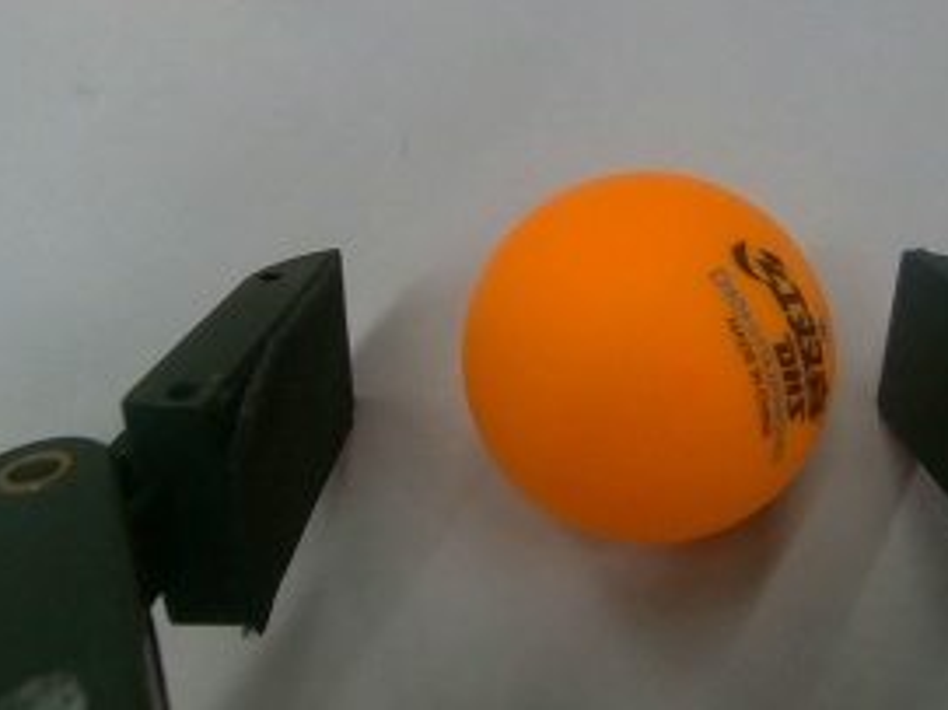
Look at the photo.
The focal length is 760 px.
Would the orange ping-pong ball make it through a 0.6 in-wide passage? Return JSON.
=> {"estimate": false}
